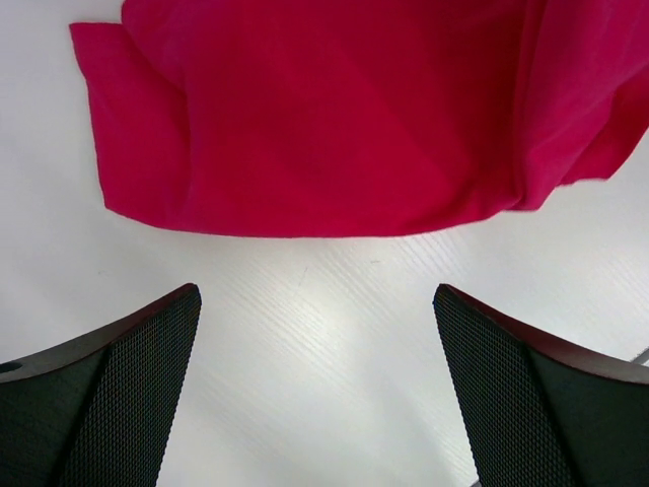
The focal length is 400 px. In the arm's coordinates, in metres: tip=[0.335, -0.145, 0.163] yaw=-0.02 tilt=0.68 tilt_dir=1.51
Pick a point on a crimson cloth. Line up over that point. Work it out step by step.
Crimson cloth: pixel (250, 117)
Where the gripper would land: (312, 232)
Offset right in the image: about -0.040 m
Offset up in the image: about 0.077 m
Image right, in the arm's axes = (cos(yaw), sin(yaw)) = (cos(-0.02), sin(-0.02)) = (1.000, -0.020)
Image up, in the arm's axes = (-sin(yaw), cos(yaw)) = (0.020, 1.000)
Move = offset right * image right + offset up * image up = -0.040 * (1.000, -0.020) + 0.077 * (0.020, 1.000) = (-0.038, 0.078) m
Goal = tip + move = (0.335, -0.145) + (-0.038, 0.078) = (0.297, -0.067) m
Length of the move = sqrt((-0.038)^2 + 0.078^2) = 0.087 m
Lined up before the move (within 0.02 m)? 0.087 >= 0.02, so no
